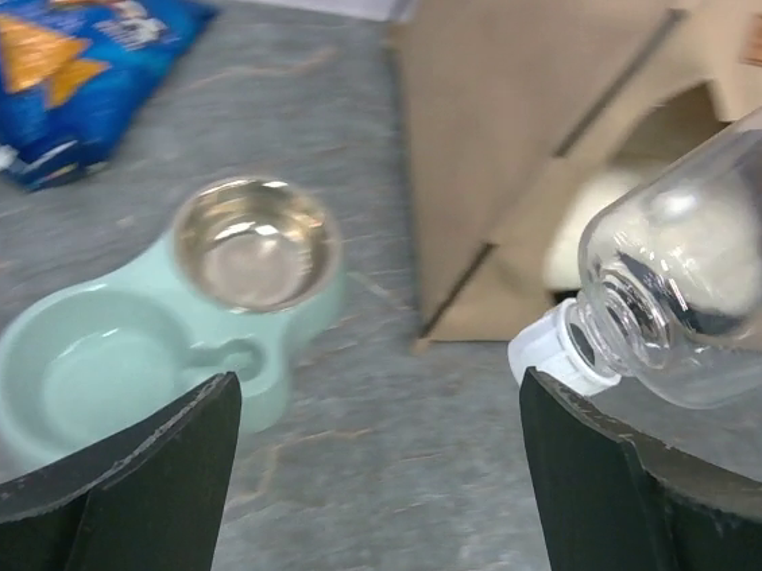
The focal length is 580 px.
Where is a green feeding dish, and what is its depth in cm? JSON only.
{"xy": [23, 342], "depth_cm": 39.7}
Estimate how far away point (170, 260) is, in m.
0.443
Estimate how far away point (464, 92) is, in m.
0.513
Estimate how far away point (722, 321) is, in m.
0.168
